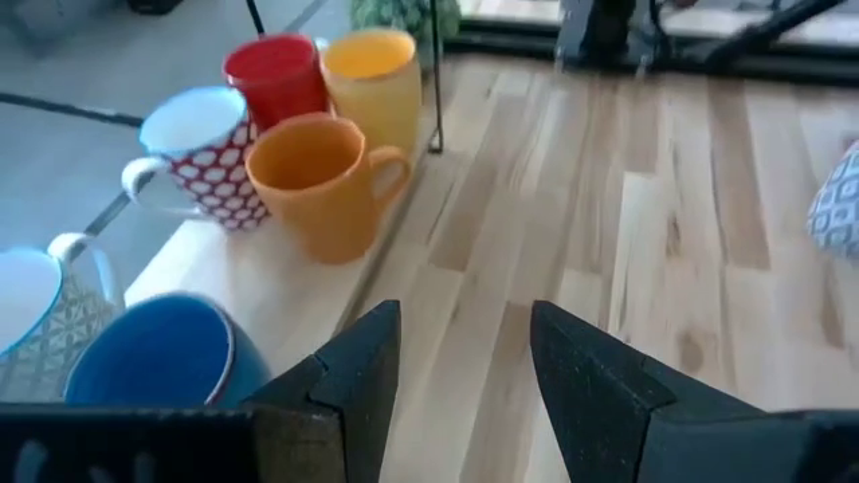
(1) From the tips of the fingers, how far forward along the approach axis is the red mug at (x=273, y=66)?
a: 347 millimetres
b: 723 millimetres
c: 166 millimetres
Solution: a
(2) Report the horizontal and vertical correction that brings the gripper in line with the blue mug at (x=171, y=357).
a: 170 millimetres left and 99 millimetres down
b: 170 millimetres left and 99 millimetres up
c: 170 millimetres right and 99 millimetres up
d: 170 millimetres right and 99 millimetres down
Solution: a
(3) my fingertips and the red-patterned white mug at (x=197, y=132), less than 630 millimetres apart?
a: No
b: Yes
Solution: b
(4) Gripper-to-red mug at (x=273, y=66) alignment offset, please.
a: 162 millimetres right and 75 millimetres up
b: 162 millimetres left and 75 millimetres down
c: 162 millimetres right and 75 millimetres down
d: 162 millimetres left and 75 millimetres up
Solution: d
(5) Give me the depth of the blue mug at (x=171, y=357).
a: 263 millimetres
b: 449 millimetres
Solution: a
(6) How far laterally do the gripper fingers have to travel to be aligned with the white patterned mug at (x=58, y=314)?
a: 224 millimetres left
b: 224 millimetres right
Solution: a
(7) If the hand keeps moving straight where it points, how far until the fingertips are level with the white patterned mug at (x=58, y=314)?
a: 120 millimetres
b: 63 millimetres
Solution: a
